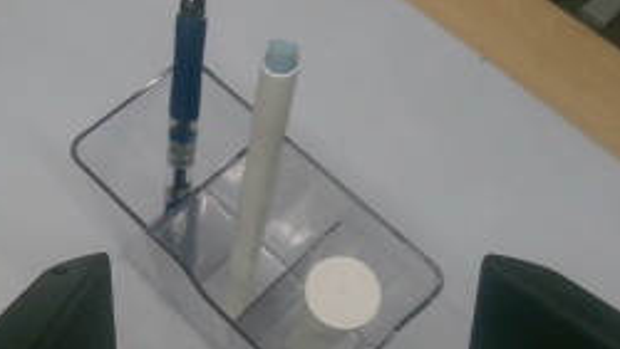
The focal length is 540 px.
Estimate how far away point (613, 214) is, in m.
0.306
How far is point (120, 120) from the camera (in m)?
0.201
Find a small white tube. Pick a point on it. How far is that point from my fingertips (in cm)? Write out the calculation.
Where the fingertips would meet: pixel (278, 286), depth ≈ 11.2 cm
Small white tube: pixel (343, 288), depth ≈ 19.0 cm
Ahead = object depth - fingertip depth = 19.0 - 11.2 = 7.8 cm
Right of the fingertips ≈ 2.9 cm
Down from the fingertips ≈ 0.5 cm
Distance = √(ahead² + right² + down²) = √(7.8² + 2.9² + 0.5²) = 8.3 cm
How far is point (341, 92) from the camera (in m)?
0.329
